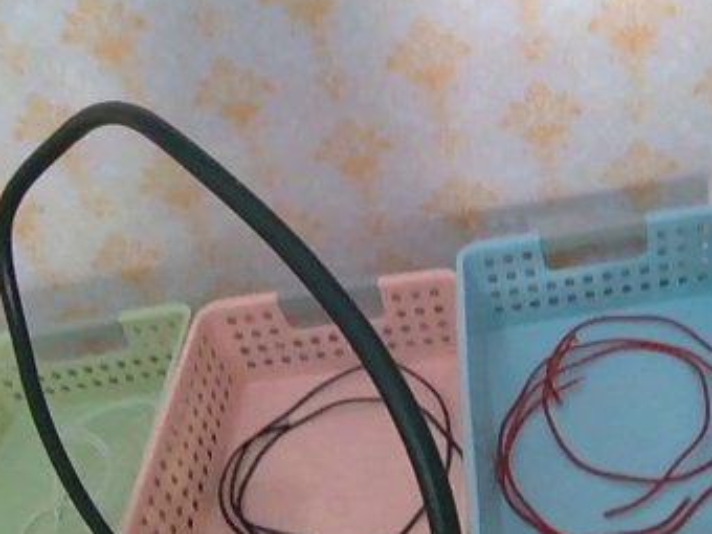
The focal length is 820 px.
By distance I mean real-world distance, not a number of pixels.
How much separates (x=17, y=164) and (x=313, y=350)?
26.5 centimetres

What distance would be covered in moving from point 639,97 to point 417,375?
0.267m

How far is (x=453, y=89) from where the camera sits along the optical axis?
0.593 m

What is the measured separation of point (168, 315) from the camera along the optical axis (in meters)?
0.666

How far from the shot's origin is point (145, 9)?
1.906 feet

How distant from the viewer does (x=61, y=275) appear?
73.4 centimetres

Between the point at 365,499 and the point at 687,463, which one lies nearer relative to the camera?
the point at 687,463

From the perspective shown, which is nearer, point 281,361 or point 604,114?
point 604,114

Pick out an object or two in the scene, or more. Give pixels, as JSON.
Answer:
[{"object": "black cable", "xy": [204, 170]}]

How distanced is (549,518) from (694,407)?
134 mm

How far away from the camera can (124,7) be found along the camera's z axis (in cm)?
58.1

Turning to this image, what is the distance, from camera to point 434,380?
63.6cm

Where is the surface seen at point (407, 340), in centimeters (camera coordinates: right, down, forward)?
(4.1, 5.8, 64.8)

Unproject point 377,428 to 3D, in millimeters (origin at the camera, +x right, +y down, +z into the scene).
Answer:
(17, 122, 616)

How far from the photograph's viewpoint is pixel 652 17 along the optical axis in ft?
1.787

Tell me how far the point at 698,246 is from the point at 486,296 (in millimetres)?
167

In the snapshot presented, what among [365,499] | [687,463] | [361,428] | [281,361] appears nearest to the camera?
[687,463]

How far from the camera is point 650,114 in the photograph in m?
0.588
